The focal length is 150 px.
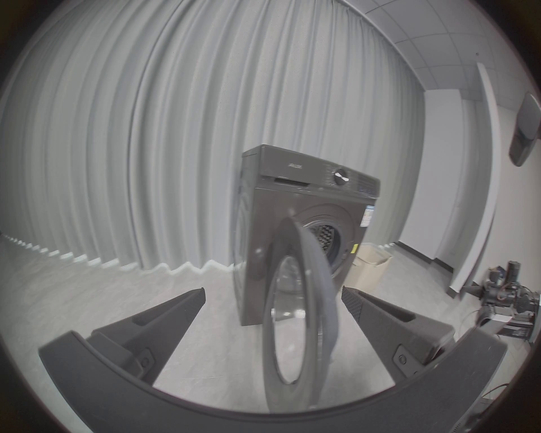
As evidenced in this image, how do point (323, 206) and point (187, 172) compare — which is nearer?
point (323, 206)

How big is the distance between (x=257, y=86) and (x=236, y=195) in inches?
28.91

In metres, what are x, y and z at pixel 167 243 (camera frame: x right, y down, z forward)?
(-0.689, 0.180, 0.849)

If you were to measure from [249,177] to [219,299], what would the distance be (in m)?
0.746

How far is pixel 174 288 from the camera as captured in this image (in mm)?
778

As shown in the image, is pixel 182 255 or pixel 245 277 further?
pixel 182 255

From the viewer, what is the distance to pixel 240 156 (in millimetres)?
832

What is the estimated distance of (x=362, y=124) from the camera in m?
1.042

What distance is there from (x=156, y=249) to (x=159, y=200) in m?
0.381

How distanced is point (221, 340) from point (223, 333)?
0.140 feet

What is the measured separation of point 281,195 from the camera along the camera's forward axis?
17.79 inches

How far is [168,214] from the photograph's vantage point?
31.85 inches

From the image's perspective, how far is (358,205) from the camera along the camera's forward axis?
0.580 m

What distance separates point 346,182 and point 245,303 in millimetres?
645

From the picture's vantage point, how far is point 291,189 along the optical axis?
0.452 m

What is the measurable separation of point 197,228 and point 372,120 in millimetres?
1754

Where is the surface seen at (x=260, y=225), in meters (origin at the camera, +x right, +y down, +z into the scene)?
(-0.031, 0.030, 0.470)

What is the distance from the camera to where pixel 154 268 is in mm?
867

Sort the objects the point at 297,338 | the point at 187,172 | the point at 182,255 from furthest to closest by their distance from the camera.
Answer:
the point at 182,255
the point at 187,172
the point at 297,338

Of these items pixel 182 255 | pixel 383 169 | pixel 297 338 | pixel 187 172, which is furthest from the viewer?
pixel 383 169

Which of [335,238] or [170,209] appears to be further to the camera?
[170,209]

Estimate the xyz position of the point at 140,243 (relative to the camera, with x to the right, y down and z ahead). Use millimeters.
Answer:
(-853, 180, 756)

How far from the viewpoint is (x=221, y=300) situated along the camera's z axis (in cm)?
79.5
